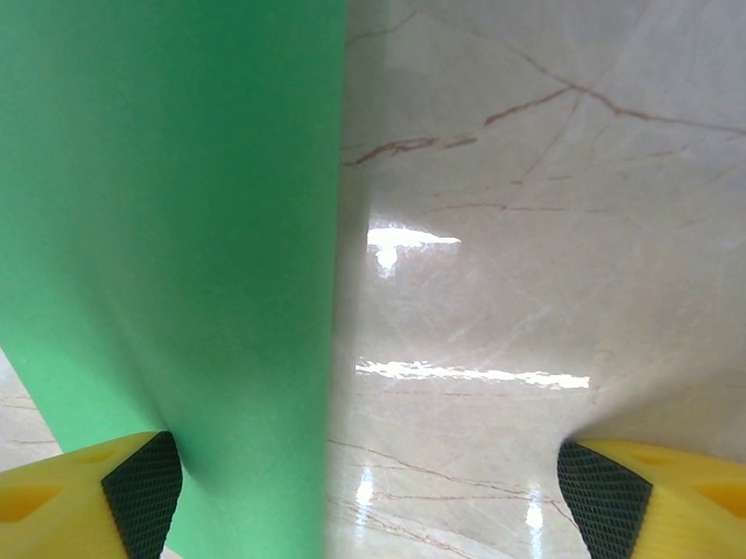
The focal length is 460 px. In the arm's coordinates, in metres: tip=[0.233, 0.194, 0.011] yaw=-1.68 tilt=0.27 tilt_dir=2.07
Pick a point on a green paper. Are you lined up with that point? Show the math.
Green paper: pixel (169, 127)
Spot straight below the gripper: (380, 429)
Error right in the picture ~ -0.029 m
Error up in the picture ~ 0.064 m
Picture right, in the arm's axes = (cos(yaw), sin(yaw)) = (cos(-1.68), sin(-1.68)) = (-0.109, -0.994)
Picture up, in the arm's axes = (-sin(yaw), cos(yaw)) = (0.994, -0.109)
Move = error right * picture right + error up * picture up = -0.029 * (-0.109, -0.994) + 0.064 * (0.994, -0.109) = (0.067, 0.022) m
New position = tip + move = (0.233, 0.194) + (0.067, 0.022) = (0.300, 0.216) m
Distance to move = sqrt(0.067**2 + 0.022**2) = 0.071 m
Lined up (within 0.02 m)? 0.071 >= 0.02, so no
